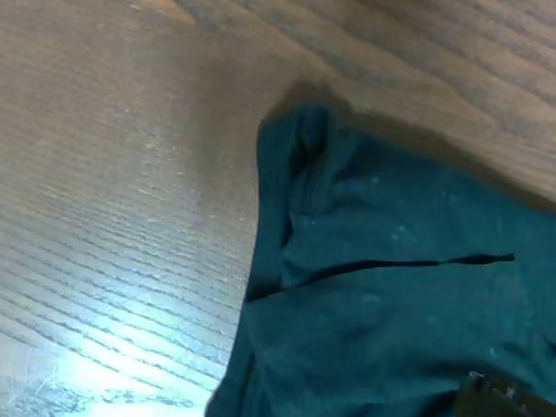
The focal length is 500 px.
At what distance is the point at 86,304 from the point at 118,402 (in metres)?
0.053

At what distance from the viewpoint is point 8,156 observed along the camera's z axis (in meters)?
0.237

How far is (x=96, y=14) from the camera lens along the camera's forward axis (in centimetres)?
24.1

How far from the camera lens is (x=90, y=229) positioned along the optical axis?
242mm

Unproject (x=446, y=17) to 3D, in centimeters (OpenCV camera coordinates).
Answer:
(8.3, -9.5, 26.0)

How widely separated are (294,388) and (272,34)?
0.176 m

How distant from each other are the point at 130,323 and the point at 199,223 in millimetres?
62

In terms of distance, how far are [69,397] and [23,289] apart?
6.1 centimetres

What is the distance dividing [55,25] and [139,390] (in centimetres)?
18.9

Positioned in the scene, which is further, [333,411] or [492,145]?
[492,145]

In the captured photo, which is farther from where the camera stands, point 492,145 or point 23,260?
point 492,145

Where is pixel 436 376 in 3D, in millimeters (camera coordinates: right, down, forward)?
(76, 82, 249)

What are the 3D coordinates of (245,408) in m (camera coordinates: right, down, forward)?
(-0.017, 0.101, 0.248)

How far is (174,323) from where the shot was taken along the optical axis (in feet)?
0.812

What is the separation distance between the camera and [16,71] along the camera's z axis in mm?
236

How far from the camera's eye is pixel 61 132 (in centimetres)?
23.9

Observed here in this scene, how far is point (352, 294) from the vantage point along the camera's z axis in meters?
0.250

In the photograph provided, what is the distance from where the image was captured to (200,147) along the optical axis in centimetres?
24.7

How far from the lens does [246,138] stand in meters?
0.250

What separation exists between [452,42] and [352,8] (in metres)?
0.053
